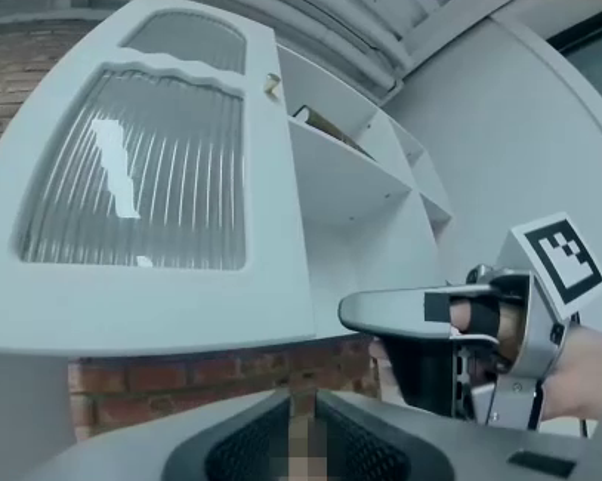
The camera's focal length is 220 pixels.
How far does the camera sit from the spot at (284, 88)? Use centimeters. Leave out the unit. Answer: 57.8
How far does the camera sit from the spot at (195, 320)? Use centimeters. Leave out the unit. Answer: 14.0
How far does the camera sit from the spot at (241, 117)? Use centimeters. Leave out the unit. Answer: 26.4
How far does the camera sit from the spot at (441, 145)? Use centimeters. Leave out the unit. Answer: 106.0
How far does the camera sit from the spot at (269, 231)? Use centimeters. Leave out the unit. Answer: 20.7
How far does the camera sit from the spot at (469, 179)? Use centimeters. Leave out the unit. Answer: 91.9
